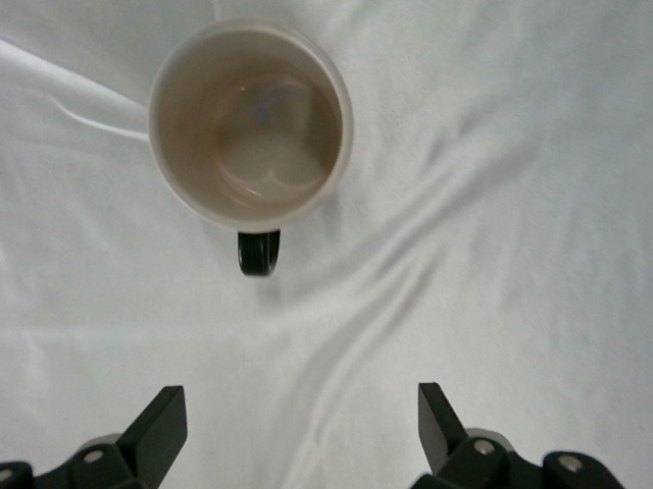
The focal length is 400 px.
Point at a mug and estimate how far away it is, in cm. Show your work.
Position in the image: (249, 123)
Edges: (180, 198), (333, 66)
Span in pixels = √((333 - 180)² + (198 - 66)²) = 202 px
Physical span ≈ 12.0 cm
Depth = focal length · physical span / span in pixels = 400 · 12.0 / 202 = 23.8 cm
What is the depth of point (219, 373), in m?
0.287
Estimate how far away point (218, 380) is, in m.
0.288
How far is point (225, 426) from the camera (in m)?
0.295
